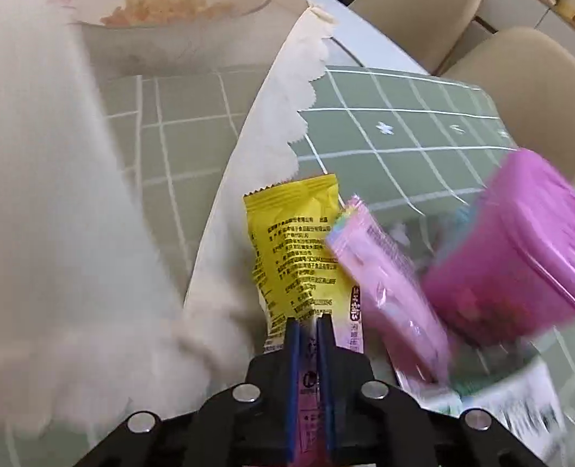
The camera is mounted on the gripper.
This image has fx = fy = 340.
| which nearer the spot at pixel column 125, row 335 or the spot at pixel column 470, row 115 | The spot at pixel column 125, row 335. |
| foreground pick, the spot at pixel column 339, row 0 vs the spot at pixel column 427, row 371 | The spot at pixel column 427, row 371. |
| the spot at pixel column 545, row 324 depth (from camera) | 12 centimeters. |
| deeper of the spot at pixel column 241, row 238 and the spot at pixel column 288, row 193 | The spot at pixel column 241, row 238. |
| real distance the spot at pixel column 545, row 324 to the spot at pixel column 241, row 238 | 16 centimeters. |
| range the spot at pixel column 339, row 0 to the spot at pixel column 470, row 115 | 128 centimeters. |
